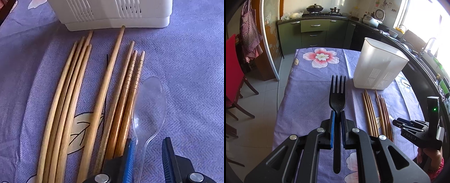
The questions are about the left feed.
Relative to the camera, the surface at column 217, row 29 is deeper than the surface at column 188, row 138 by 3.8 centimetres.
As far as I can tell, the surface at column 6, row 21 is 32.1 centimetres from the camera.
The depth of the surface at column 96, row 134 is 14.9 centimetres.
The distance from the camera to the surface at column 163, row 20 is 16.9 centimetres.
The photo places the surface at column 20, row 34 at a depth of 26.4 centimetres.
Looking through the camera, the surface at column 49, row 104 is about 17.7 centimetres away.
